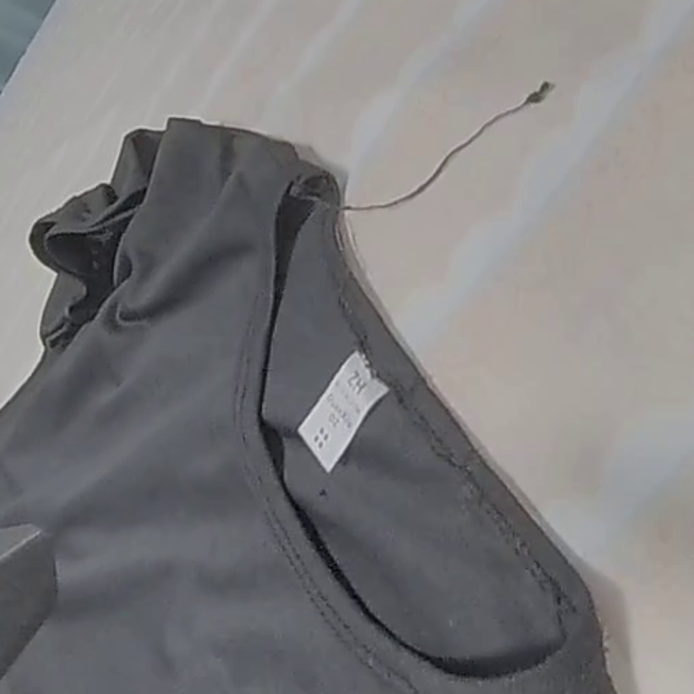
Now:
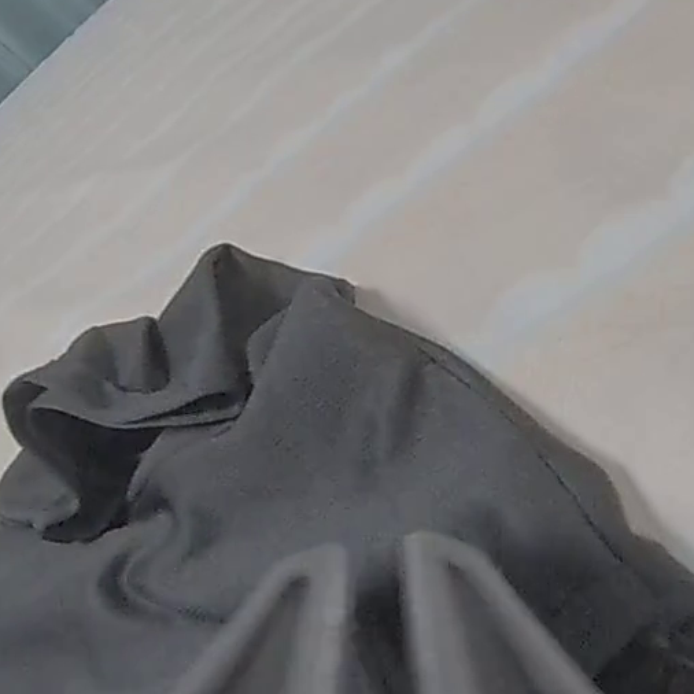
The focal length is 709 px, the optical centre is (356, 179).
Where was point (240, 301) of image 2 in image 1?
[147, 150]
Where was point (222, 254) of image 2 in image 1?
[136, 134]
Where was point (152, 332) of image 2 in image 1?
[106, 187]
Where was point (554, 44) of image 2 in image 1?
out of view
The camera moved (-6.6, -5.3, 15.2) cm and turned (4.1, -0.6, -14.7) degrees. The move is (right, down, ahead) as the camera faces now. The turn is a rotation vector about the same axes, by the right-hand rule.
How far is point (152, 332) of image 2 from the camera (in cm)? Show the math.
Match in image 1: (106, 187)
Lens distortion: too large to triangulate
Depth ~ 21.4 cm
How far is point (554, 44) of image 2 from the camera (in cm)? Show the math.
Match in image 1: out of view, so can't triangulate
Depth ~ 23.1 cm
